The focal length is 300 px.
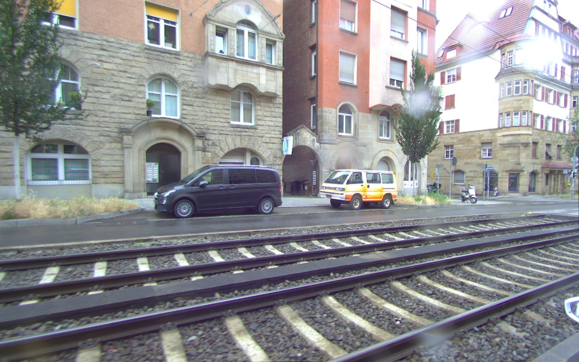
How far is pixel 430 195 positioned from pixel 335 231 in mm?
12592

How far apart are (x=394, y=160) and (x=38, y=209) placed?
20998mm

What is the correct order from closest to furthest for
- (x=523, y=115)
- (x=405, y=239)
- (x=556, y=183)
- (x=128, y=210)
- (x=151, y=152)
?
(x=405, y=239) → (x=128, y=210) → (x=151, y=152) → (x=523, y=115) → (x=556, y=183)

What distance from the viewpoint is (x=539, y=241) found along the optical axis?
7.82 m

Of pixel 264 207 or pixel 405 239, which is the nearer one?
pixel 405 239

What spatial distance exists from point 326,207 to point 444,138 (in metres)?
32.6

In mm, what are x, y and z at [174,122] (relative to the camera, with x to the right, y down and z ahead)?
(-5702, -2851, 14448)

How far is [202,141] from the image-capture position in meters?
15.3

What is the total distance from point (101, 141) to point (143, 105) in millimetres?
2413

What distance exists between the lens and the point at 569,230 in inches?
396

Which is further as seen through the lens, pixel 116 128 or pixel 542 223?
pixel 116 128

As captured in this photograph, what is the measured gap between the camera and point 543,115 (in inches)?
1423

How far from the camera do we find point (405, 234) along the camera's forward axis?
879 centimetres

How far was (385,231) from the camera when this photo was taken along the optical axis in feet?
29.0

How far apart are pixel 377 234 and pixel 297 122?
14131 millimetres

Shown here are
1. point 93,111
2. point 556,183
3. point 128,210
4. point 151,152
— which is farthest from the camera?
point 556,183

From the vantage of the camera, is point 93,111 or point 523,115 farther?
point 523,115

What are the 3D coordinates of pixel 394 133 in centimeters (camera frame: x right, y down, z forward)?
(651, -301, 1881)

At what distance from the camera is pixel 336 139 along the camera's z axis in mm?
19837

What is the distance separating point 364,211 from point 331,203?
188 centimetres

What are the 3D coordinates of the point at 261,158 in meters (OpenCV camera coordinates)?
(-1.79, -1.40, 17.50)

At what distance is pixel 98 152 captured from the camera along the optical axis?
13028 millimetres

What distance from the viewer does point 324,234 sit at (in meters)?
7.91
